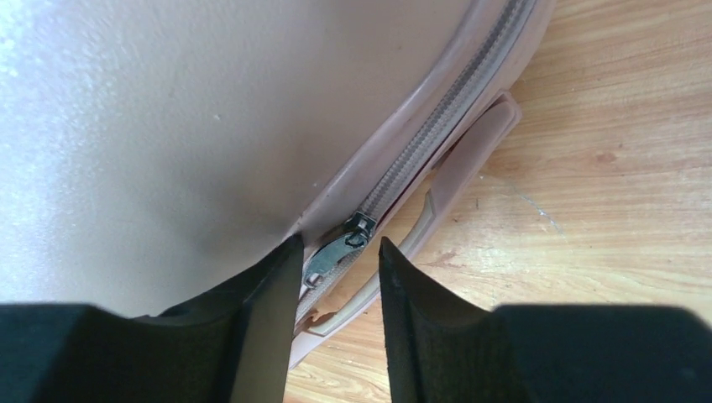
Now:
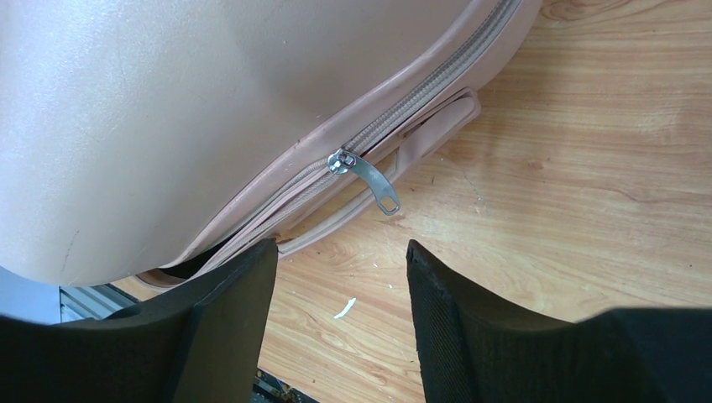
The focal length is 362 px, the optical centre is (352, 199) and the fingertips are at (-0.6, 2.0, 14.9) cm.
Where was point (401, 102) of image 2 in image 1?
[422, 132]
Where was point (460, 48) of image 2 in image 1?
[483, 43]
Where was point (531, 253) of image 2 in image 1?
[632, 268]
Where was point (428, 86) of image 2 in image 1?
[451, 105]
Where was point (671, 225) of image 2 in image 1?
out of view
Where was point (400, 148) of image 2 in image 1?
[431, 186]
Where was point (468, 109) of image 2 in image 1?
[508, 116]
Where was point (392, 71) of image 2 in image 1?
[398, 101]
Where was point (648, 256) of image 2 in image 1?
out of view
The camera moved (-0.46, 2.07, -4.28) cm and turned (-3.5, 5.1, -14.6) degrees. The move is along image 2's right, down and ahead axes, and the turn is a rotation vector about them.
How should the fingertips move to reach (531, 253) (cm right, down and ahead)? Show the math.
Same point in image 1: (632, 268)
Lens distortion: small
Corrected for the turn = (632, 268) rotated by (3.5, -5.1, 14.6) degrees = (559, 301)
Shift in y = 301 − 253 = 48 px
Pixels from centre = 301 − 199 = 102 px
Depth = (focal length × move down − pixels from centre × move ahead) ÷ shift = (362 × 2.07 − 102 × (-4.28)) ÷ 48 = (749.34 − (-436.56)) ÷ 48 = 1185.9 ÷ 48 = 24.7 cm
Right of the camera ≈ 12.3 cm
Down from the camera ≈ 3.8 cm
From the fingertips = (right, down, depth) − fingertips = (12.3, 3.8, 24.7) − (-0.6, 2.0, 14.9) = (12.9, 1.8, 9.8) cm
Between the fingers? no
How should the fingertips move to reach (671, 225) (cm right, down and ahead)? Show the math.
Same point in image 1: out of view, so can't triangulate
Estimated depth ≈ 20.6 cm
Right of the camera ≈ 18.4 cm
Down from the camera ≈ 1.5 cm
From the fingertips = (right, down, depth) − fingertips = (18.4, 1.5, 20.6) − (-0.6, 2.0, 14.9) = (19.0, -0.5, 5.7) cm
Between the fingers? no
